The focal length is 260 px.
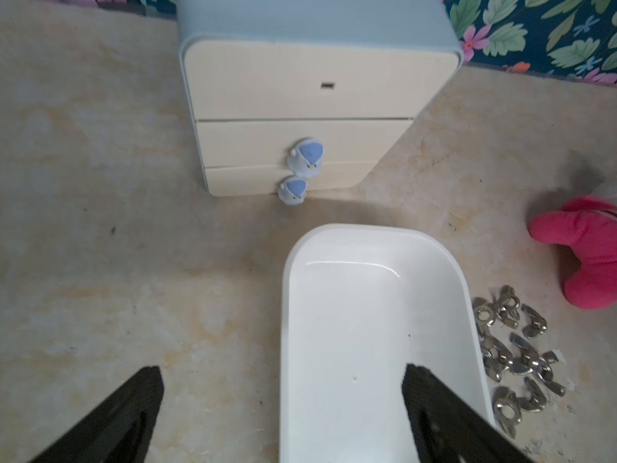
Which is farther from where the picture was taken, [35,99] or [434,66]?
[35,99]

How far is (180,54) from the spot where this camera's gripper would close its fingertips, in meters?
0.15

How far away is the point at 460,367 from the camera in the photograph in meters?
0.23

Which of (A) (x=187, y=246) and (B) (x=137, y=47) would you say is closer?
(A) (x=187, y=246)

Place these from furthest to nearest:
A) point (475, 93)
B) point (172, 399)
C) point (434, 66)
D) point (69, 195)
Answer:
point (475, 93) > point (69, 195) > point (172, 399) > point (434, 66)

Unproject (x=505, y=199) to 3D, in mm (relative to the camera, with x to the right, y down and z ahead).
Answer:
(263, -40, 367)

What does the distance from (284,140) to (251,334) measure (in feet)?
0.53

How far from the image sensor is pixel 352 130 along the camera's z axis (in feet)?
0.68

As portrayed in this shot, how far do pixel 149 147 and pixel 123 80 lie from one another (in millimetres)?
89

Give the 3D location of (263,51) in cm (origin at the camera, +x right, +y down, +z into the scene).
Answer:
(-2.4, -8.9, 13.6)

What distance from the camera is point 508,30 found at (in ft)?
1.36

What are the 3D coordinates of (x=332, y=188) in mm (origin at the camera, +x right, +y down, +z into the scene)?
(26, -47, 304)

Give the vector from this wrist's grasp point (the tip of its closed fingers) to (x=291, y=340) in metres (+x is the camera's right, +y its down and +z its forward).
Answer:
(-0.010, 0.045, 0.145)

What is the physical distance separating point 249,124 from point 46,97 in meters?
0.25

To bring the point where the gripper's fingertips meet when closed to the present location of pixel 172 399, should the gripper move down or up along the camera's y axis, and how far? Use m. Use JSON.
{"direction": "down", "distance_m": 0.079}

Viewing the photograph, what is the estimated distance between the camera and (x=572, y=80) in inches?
19.99

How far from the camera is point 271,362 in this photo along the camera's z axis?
0.764 ft

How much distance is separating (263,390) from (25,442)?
175mm

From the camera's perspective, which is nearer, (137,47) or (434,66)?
(434,66)

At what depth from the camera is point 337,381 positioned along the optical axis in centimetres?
24.1

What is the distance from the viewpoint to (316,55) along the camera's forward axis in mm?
145

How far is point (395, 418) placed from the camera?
24.5 cm

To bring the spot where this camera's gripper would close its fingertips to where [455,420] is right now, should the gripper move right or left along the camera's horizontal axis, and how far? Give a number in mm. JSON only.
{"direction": "right", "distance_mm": 46}

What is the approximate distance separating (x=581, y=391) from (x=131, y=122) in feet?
1.85

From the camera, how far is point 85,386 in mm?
193

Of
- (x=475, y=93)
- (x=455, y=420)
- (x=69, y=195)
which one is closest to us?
(x=455, y=420)

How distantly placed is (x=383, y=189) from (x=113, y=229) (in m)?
0.29
